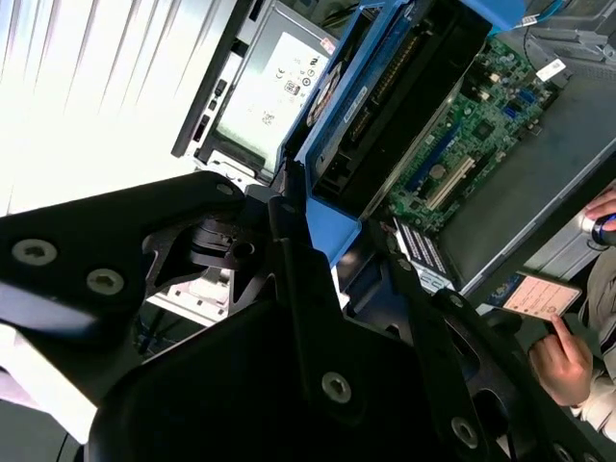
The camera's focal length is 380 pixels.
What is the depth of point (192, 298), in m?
0.65
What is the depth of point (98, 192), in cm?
55.2
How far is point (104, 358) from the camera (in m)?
0.07
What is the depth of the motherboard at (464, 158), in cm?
46.3
